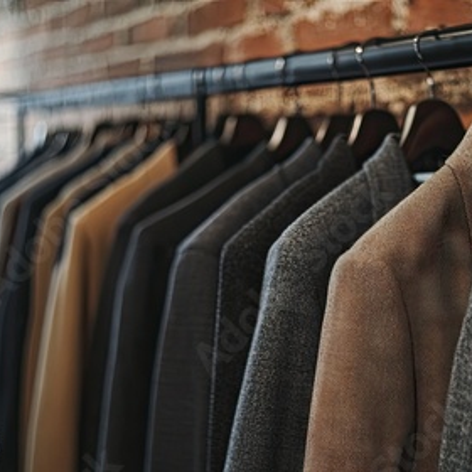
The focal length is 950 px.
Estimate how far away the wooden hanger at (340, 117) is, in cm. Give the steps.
Opposite edges: (336, 50), (324, 149)
Real size ≈ 11.2 cm
Size in the image = √((336 − 324)² + (149 − 50)²) = 100 px
Distance = focal length × real size ÷ size in the image = 950 × 11.2 ÷ 100 = 106.4 cm
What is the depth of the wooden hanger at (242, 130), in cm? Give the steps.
Opposite edges: (221, 131), (265, 131)
Real size ≈ 5.7 cm
Size in the image = 265 − 221 = 44 px
Distance = focal length × real size ÷ size in the image = 950 × 5.7 ÷ 44 = 123.1 cm
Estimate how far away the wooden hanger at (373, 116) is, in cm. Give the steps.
Opposite edges: (362, 46), (354, 160)
Real size ≈ 12.0 cm
Size in the image = √((362 − 354)² + (160 − 46)²) = 114 px
Distance = focal length × real size ÷ size in the image = 950 × 12.0 ÷ 114 = 100.0 cm
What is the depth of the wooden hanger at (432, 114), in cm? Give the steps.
Opposite edges: (420, 37), (406, 163)
Real size ≈ 11.8 cm
Size in the image = √((420 − 406)² + (163 − 37)²) = 127 px
Distance = focal length × real size ÷ size in the image = 950 × 11.8 ÷ 127 = 88.3 cm
